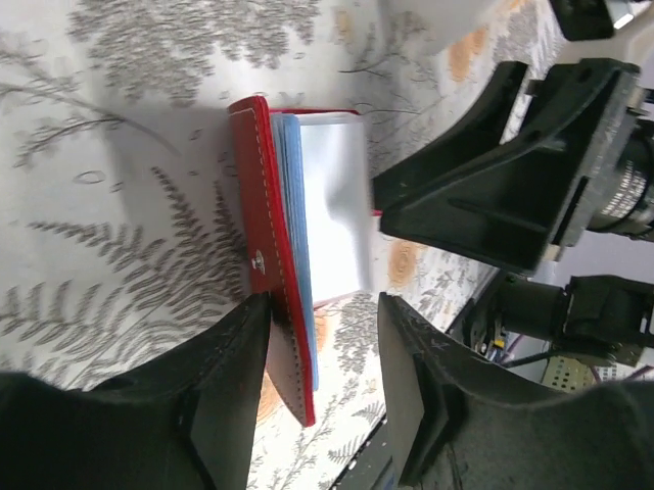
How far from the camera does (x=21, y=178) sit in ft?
0.418

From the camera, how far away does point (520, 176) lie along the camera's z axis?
207 mm

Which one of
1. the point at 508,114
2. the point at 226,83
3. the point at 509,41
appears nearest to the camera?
the point at 226,83

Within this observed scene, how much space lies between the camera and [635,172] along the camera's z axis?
0.218m

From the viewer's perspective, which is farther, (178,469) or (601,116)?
(601,116)

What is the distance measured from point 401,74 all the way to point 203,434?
0.265m

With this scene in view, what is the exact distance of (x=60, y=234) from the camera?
138 millimetres

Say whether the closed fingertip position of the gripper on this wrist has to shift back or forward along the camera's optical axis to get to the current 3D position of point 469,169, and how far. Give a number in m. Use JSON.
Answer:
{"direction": "forward", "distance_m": 0.052}

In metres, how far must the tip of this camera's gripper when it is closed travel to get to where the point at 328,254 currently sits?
0.081

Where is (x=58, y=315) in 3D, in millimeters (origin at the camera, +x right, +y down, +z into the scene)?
(-86, 23, 141)

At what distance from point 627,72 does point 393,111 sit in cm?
13.1

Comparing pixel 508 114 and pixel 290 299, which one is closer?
pixel 290 299

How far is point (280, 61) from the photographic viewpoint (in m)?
0.199

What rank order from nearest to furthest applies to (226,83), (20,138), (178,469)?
(178,469), (20,138), (226,83)

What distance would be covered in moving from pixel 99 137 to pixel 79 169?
13mm

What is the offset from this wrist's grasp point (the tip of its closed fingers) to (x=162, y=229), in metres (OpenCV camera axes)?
(-0.061, -0.026, 0.016)

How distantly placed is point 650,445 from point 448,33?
0.870 feet

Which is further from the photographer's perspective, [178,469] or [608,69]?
[608,69]

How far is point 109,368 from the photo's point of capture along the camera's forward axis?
6.16 inches

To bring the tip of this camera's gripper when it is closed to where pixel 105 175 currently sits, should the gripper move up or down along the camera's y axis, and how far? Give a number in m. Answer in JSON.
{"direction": "up", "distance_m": 0.043}

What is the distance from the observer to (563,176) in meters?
0.199

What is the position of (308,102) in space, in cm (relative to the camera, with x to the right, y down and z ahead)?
(-0.9, -7.0, 21.7)

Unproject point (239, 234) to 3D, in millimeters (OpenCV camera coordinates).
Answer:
(-39, -5, 196)

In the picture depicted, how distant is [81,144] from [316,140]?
102 mm

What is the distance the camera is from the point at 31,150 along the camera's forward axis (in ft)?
0.421

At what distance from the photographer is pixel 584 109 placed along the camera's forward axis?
0.184 meters

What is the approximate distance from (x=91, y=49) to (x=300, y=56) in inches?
3.89
